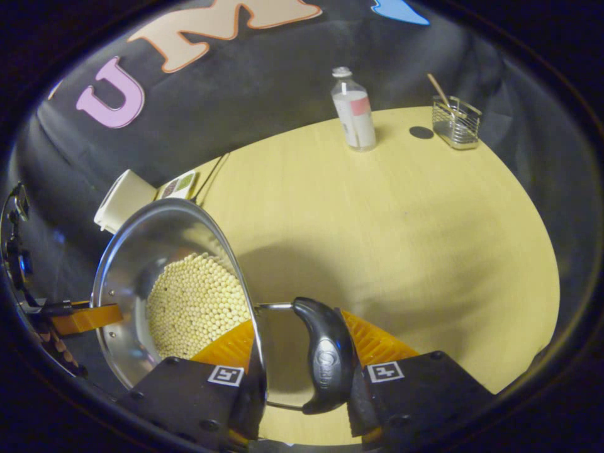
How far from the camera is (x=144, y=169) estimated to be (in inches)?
20.39

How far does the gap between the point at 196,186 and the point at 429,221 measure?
0.566 meters

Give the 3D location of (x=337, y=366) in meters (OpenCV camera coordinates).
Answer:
(0.017, 0.076, 0.073)

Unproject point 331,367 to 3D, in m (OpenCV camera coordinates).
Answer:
(0.015, 0.076, 0.074)

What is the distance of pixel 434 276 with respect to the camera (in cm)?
21.1

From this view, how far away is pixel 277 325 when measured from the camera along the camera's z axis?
0.238 m

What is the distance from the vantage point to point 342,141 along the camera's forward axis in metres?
0.402

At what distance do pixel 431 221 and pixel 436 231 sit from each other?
0.019m

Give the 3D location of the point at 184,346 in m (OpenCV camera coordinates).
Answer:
(-0.129, 0.148, 0.155)

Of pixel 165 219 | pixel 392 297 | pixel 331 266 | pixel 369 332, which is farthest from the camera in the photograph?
pixel 331 266

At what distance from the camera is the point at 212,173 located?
520 mm

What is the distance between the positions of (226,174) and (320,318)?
489mm

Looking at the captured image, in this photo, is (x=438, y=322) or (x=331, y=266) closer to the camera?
(x=438, y=322)

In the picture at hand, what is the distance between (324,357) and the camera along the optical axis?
0.079m

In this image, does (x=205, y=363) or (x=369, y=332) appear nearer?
(x=205, y=363)

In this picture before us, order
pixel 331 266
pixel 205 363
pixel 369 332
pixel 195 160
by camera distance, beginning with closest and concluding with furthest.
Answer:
pixel 205 363 → pixel 369 332 → pixel 331 266 → pixel 195 160

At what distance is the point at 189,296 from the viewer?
7.24 inches

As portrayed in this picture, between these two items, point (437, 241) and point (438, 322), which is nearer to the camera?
point (438, 322)

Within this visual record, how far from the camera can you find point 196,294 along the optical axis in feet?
0.597

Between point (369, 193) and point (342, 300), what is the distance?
19.1cm

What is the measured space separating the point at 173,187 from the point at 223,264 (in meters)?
0.502

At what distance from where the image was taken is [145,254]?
0.645 ft

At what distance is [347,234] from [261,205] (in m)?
0.182
